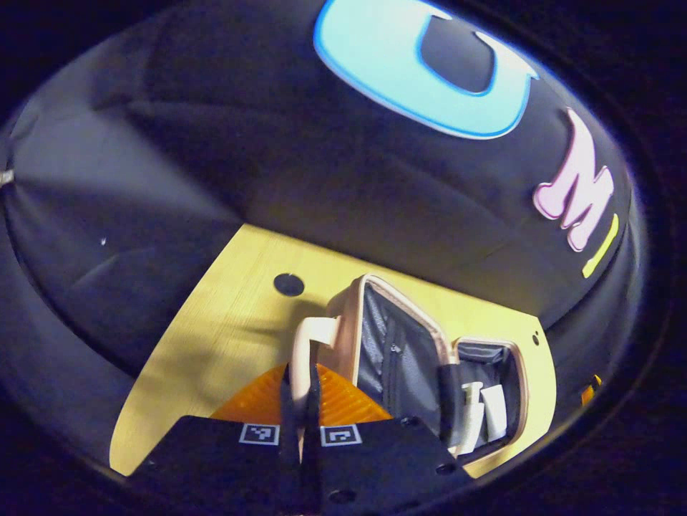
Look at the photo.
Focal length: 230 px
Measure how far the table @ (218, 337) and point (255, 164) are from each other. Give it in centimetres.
It comes to 28.0 cm.

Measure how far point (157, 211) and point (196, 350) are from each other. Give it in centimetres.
It comes to 25.6 cm.

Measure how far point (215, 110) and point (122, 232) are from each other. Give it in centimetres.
It comes to 28.2 cm.

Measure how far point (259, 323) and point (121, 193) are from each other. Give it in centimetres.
It comes to 32.7 cm.

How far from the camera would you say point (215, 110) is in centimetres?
Looks like 18.6 cm.

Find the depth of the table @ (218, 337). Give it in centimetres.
I'd say 27.2 cm.

